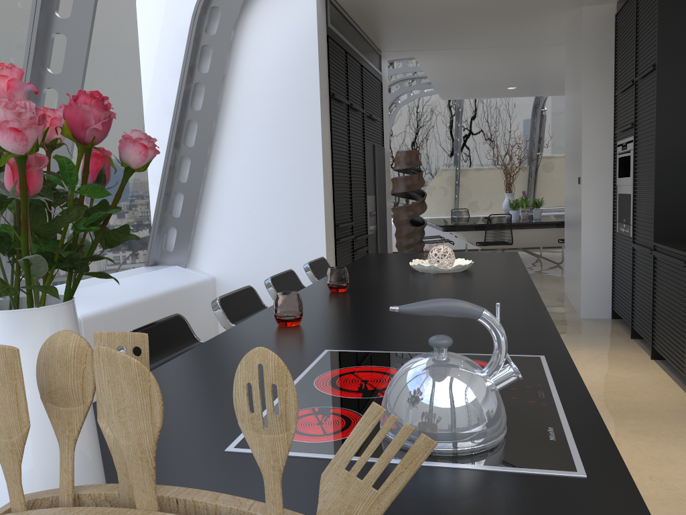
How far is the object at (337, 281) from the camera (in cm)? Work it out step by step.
Edge pixels: (337, 266), (337, 292)
Physical size ≈ 11.3 cm
Apparent size = 292 - 266 = 26 px
Focal length ≈ 590 px
Depth = focal length · physical size / apparent size = 590 · 11.3 / 26 = 256.4 cm
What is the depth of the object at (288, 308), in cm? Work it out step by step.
Edge pixels: (288, 291), (288, 326)
Physical size ≈ 11.5 cm
Apparent size = 326 - 291 = 35 px
Depth = focal length · physical size / apparent size = 590 · 11.5 / 35 = 193.9 cm
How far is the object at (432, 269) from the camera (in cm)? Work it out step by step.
Edge pixels: (409, 264), (472, 263)
Physical size ≈ 33.5 cm
Apparent size = √((472 - 409)² + (264 - 263)²) = 63 px
Depth = focal length · physical size / apparent size = 590 · 33.5 / 63 = 313.7 cm
